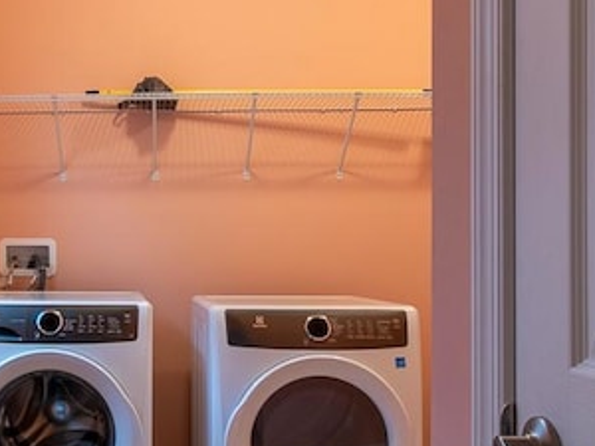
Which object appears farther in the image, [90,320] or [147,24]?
[147,24]

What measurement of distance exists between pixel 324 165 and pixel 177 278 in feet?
2.57

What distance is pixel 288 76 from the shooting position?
248cm

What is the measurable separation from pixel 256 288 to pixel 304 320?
0.68m

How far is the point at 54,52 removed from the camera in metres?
2.27

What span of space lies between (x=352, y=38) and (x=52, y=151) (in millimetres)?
1344

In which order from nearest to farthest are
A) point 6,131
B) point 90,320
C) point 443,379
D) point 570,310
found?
point 570,310, point 443,379, point 90,320, point 6,131

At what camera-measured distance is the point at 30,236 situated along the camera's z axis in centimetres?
217

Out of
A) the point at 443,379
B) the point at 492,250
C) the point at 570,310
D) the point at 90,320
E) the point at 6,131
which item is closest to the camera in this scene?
the point at 570,310

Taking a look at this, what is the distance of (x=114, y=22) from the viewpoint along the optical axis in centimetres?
233

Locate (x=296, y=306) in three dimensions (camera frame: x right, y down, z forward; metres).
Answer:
(-0.02, 0.27, 1.79)

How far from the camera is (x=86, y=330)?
1590mm

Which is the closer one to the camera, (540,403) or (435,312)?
(540,403)

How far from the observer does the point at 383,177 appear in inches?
99.5

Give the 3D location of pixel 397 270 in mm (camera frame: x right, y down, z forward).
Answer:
(392, 213, 2500)

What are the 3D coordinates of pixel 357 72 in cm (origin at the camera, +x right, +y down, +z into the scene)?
(22, -62, 254)

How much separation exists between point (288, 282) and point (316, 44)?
1.01 meters

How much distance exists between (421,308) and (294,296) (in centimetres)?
57

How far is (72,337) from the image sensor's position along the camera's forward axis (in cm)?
157

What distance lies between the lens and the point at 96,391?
162 cm

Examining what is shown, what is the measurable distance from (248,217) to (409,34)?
1015 millimetres

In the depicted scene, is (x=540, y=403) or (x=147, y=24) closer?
(x=540, y=403)

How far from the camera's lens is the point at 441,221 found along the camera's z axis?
1033mm
